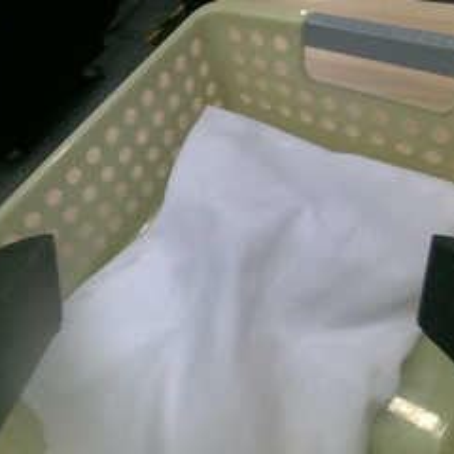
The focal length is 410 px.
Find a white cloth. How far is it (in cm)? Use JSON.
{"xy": [231, 345], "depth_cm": 16.4}
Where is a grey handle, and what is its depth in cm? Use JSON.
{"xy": [434, 52], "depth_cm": 17.6}
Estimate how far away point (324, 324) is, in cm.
18.3
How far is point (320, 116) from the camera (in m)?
0.241
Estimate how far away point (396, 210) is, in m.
0.193
